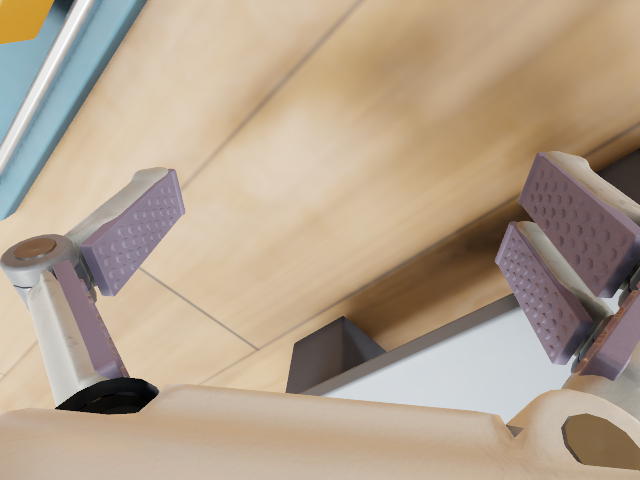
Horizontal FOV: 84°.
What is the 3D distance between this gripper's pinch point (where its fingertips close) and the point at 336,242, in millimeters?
82

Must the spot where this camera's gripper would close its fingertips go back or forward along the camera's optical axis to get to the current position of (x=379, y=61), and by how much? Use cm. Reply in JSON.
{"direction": "forward", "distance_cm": 2.4}

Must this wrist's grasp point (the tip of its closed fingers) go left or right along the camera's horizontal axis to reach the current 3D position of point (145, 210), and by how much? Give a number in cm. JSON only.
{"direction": "left", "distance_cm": 6.2}

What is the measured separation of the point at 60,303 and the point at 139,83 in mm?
132

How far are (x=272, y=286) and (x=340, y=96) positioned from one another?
12.7 cm

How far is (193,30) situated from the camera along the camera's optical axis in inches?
6.00

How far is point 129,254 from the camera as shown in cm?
10.3

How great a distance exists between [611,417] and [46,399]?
0.451 m

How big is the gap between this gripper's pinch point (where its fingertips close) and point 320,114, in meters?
0.060

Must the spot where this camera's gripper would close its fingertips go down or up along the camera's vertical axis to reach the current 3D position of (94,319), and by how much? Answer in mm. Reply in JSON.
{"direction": "down", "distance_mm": 30}

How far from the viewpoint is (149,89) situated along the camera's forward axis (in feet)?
0.552

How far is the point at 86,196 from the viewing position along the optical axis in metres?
0.206

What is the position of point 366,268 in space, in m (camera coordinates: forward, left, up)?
(0.220, -0.029, -0.018)

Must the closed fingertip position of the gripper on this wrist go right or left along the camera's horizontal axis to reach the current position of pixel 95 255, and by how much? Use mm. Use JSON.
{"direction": "left", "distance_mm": 66}

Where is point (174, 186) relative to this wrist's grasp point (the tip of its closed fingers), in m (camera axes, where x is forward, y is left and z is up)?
(-0.002, 0.061, 0.005)

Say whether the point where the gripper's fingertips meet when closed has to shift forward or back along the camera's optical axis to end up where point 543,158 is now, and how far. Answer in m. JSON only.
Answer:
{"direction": "back", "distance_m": 0.020}

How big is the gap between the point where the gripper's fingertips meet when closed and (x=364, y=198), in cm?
6.5

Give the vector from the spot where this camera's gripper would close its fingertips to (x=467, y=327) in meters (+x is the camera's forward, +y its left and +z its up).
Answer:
(0.011, -0.050, -0.049)

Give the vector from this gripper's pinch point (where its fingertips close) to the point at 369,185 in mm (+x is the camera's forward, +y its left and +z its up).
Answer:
(58, -18, 14)

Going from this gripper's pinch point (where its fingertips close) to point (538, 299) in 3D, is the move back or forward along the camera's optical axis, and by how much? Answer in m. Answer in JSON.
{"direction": "back", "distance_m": 0.023}
